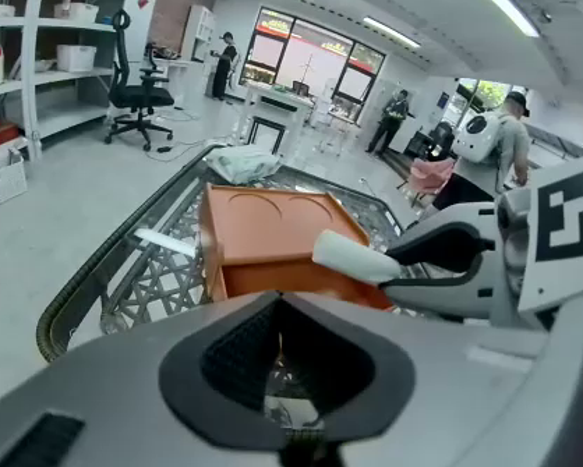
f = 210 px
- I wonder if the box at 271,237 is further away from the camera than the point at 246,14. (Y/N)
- N
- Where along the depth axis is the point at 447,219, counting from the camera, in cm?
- 17.5 cm or so.
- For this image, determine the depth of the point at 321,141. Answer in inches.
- Approximately 155.3 in.
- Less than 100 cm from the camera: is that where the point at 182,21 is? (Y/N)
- N
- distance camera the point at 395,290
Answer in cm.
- That's 18.4 cm.
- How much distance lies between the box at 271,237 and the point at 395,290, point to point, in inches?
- Just about 6.3 in.
